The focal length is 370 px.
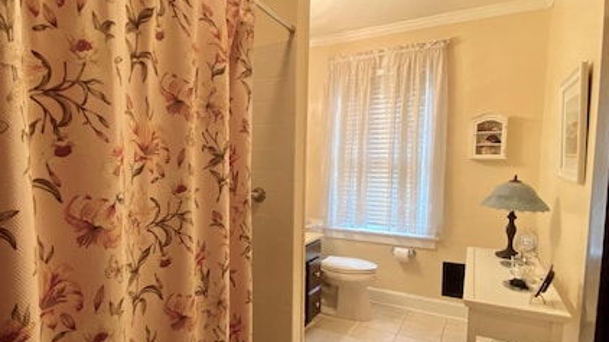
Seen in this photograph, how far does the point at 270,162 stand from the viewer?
1665 mm

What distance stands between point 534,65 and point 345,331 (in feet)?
7.94

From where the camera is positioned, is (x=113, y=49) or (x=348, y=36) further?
(x=348, y=36)

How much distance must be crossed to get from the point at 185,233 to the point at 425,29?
2979 millimetres

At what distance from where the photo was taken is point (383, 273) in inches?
134

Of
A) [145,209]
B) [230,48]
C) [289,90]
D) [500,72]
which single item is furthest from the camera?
[500,72]

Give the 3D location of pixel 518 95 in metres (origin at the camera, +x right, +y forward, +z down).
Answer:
(1.56, 3.03, -0.55)

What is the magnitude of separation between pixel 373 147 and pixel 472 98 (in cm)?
83

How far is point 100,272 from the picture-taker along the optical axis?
26.8 inches

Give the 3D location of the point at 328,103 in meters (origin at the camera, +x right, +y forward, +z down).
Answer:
(0.19, 3.54, -0.62)

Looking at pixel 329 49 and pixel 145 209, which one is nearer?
pixel 145 209

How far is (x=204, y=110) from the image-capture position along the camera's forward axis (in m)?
1.07

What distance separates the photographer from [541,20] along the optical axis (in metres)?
2.98

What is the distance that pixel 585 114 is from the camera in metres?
1.73

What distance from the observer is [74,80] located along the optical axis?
67cm

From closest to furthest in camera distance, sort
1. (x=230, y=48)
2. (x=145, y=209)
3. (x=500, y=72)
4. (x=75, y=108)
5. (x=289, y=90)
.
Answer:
(x=75, y=108)
(x=145, y=209)
(x=230, y=48)
(x=289, y=90)
(x=500, y=72)

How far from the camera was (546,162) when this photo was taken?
2792 millimetres

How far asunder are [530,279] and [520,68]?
5.38ft

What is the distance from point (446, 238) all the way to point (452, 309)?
60 centimetres

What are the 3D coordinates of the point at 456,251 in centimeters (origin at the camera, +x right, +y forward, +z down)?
(123, 321, 68)

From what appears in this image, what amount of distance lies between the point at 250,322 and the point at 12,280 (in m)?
0.84

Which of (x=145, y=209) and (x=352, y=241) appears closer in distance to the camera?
(x=145, y=209)

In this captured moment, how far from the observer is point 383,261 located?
3400mm
